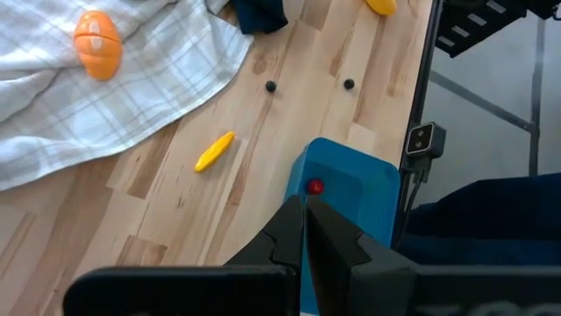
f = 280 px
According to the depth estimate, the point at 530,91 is 1.937 metres from the camera.
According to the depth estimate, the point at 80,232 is 0.299 metres from the camera.
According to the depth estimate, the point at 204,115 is 0.363 metres from the camera.
